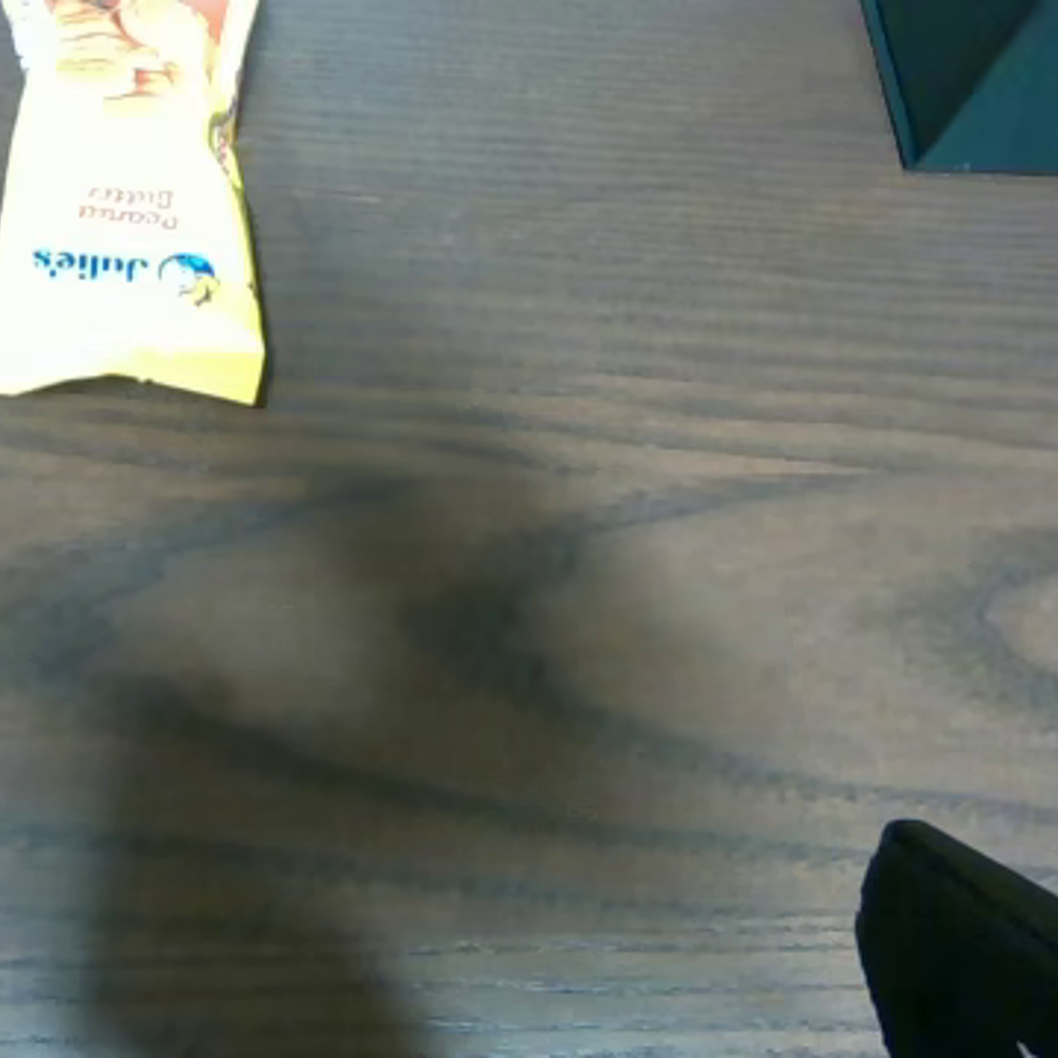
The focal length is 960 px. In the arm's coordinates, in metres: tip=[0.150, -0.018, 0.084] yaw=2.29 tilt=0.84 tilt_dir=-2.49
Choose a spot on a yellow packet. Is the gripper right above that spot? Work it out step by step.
Yellow packet: at (119, 295)
Spot straight below the gripper: (373, 889)
Error right in the picture ≈ -0.059 m
Error up in the picture ≈ 0.119 m
Picture right, in the arm's axes = (cos(yaw), sin(yaw)) = (cos(2.29), sin(2.29)) = (-0.659, 0.752)
Picture up, in the arm's axes = (-sin(yaw), cos(yaw)) = (-0.752, -0.659)
Move = error right × picture right + error up × picture up = -0.059 × (-0.659, 0.752) + 0.119 × (-0.752, -0.659) = (-0.051, -0.123) m
Target = tip + move = (0.150, -0.018) + (-0.051, -0.123) = (0.099, -0.141) m
Length of the move = √((-0.051)² + (-0.123)²) = 0.133 m
Lined up (within 0.02 m)? 0.133 ≥ 0.02, so no
